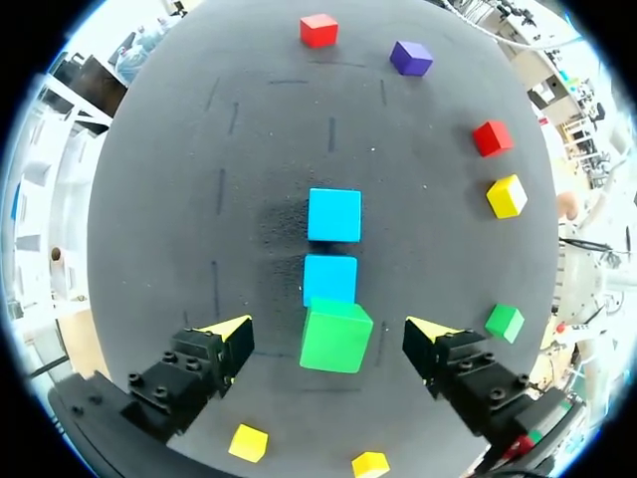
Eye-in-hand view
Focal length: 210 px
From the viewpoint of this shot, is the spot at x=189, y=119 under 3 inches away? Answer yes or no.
No.
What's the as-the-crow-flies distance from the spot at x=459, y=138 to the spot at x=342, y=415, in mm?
292 millimetres.
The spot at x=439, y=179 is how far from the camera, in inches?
6.2 inches.
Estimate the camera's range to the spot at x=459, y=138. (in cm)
16.0 centimetres.
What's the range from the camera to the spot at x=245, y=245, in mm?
143 millimetres.
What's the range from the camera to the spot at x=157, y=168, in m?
0.135 metres.
